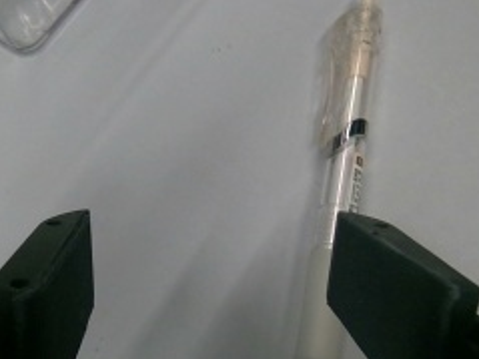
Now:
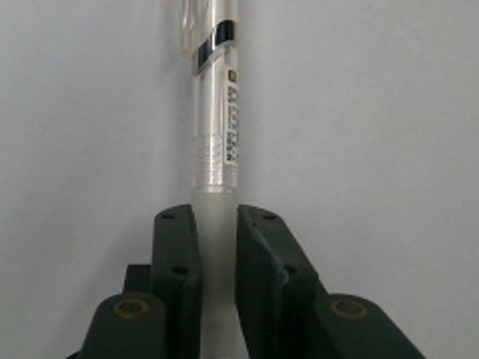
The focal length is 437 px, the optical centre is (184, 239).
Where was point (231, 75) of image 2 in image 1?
[359, 160]
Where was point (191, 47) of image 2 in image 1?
[327, 136]
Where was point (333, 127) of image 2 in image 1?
[447, 216]
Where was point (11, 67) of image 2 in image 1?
[176, 134]
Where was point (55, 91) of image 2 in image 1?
[208, 156]
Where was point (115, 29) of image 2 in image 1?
[263, 115]
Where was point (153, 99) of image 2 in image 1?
[288, 173]
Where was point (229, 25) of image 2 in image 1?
[362, 123]
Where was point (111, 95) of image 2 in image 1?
[253, 165]
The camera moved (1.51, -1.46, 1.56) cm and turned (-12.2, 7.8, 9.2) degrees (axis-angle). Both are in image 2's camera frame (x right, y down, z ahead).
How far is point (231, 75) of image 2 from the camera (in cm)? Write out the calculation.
Match in image 1: (359, 160)
Lens distortion: small
With the camera's turn undone = (359, 160) rotated by (12.2, -7.8, -9.2) degrees = (280, 41)
Disparity in x = 280 - 231 = 49 px
Pixels from centre = 280 - 184 = 96 px
Depth = (focal length * move right - pixels from centre * move ahead) / disparity = (437 * 1.51 - 96 * 1.56) / 49 = (659.87 - 149.76) / 49 = 510.11 / 49 = 10.4 cm
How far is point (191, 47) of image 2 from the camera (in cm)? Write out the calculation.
Match in image 1: (327, 136)
Lens distortion: small
With the camera's turn undone = (327, 136) rotated by (12.2, -7.8, -9.2) degrees = (246, 18)
Disparity in x = 246 - 191 = 55 px
Pixels from centre = 246 - 184 = 62 px
Depth = (focal length * move right - pixels from centre * move ahead) / disparity = (437 * 1.51 - 62 * 1.56) / 55 = (659.87 - 96.72) / 55 = 563.15 / 55 = 10.2 cm
